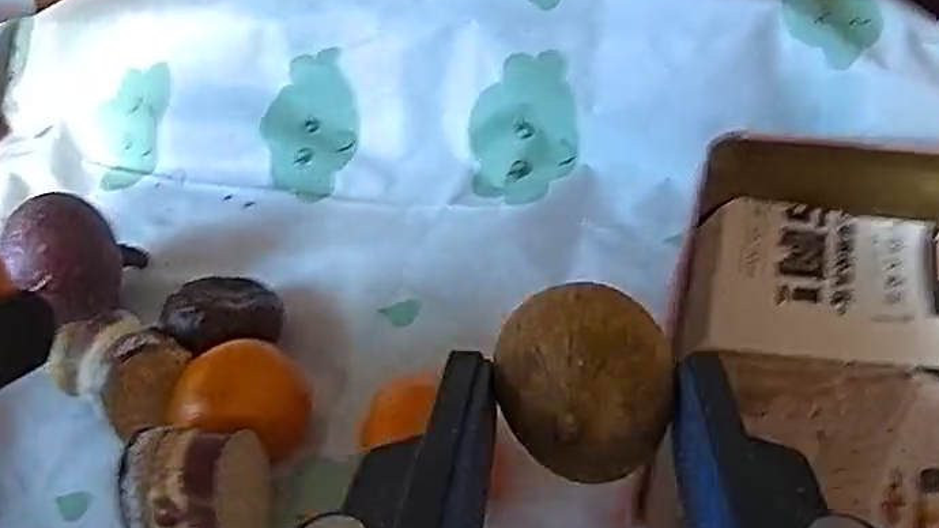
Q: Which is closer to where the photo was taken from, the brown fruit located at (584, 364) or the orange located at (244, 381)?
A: the brown fruit
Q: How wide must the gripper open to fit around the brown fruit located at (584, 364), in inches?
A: 1.0 inches
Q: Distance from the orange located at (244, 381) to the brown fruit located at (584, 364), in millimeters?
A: 136 millimeters
